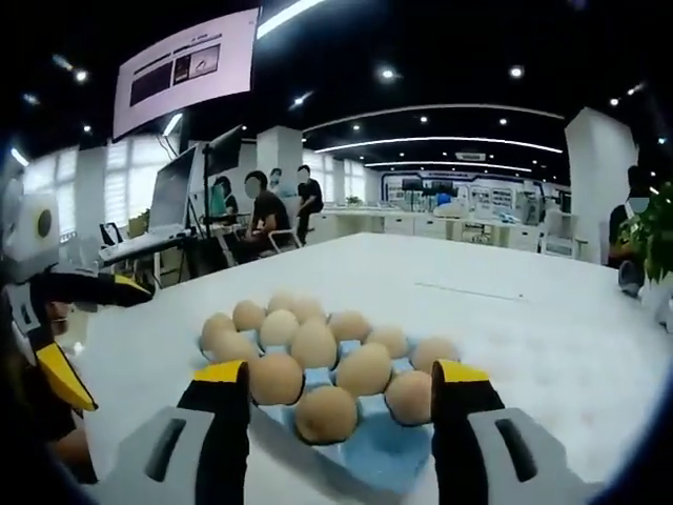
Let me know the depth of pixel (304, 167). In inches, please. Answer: 138.0 inches or so.
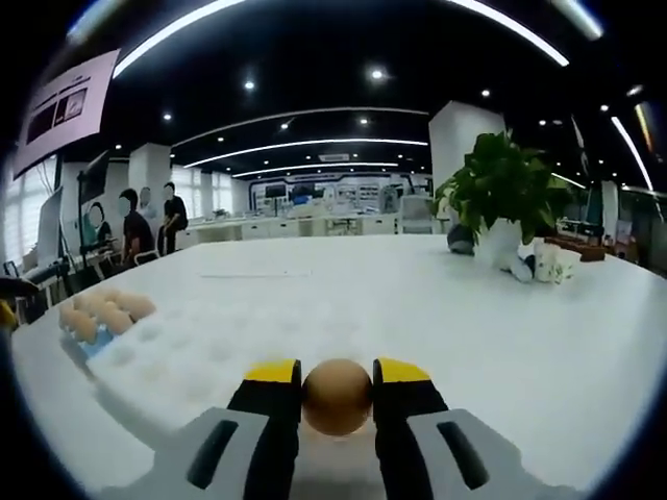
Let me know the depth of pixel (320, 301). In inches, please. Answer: 13.4 inches or so.
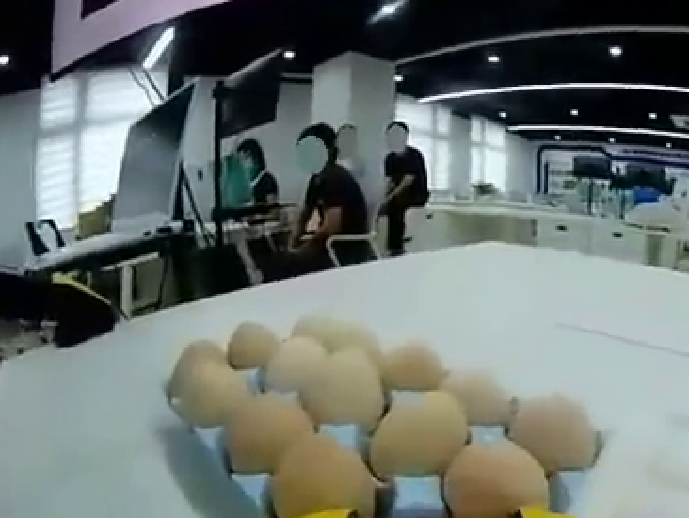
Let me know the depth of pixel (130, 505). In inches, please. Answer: 6.5 inches or so.
